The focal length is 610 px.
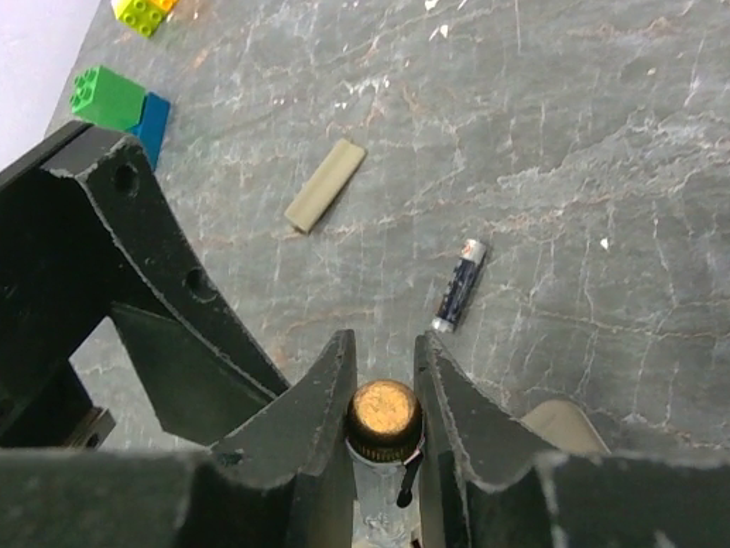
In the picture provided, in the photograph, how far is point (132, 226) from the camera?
0.145 m

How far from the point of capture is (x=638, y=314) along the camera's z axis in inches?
8.63

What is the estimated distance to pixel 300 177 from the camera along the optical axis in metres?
0.368

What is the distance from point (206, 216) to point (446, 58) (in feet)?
0.639

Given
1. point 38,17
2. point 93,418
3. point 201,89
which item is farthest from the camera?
point 38,17

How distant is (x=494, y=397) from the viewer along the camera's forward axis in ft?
0.807

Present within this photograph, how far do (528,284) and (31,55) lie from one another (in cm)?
68.1

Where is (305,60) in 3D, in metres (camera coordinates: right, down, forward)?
(-0.038, -0.140, 0.401)

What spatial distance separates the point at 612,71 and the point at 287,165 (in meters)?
0.198

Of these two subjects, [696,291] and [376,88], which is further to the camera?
[376,88]

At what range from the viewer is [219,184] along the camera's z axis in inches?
16.59

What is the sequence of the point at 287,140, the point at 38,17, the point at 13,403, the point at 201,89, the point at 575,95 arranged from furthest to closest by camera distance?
the point at 38,17
the point at 201,89
the point at 287,140
the point at 575,95
the point at 13,403

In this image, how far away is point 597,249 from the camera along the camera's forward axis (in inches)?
9.32

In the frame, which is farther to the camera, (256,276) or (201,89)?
(201,89)

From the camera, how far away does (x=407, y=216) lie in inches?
12.00

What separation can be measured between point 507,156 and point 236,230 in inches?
7.41

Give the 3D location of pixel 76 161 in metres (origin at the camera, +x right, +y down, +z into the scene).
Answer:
(-0.063, -0.025, 0.137)

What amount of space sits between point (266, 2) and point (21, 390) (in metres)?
0.387

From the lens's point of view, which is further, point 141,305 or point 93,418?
point 93,418

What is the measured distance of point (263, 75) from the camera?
428mm

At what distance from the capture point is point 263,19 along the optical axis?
0.452m

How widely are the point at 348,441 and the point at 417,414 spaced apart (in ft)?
0.041

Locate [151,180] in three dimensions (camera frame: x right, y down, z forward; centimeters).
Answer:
(-5.2, -2.3, 15.0)
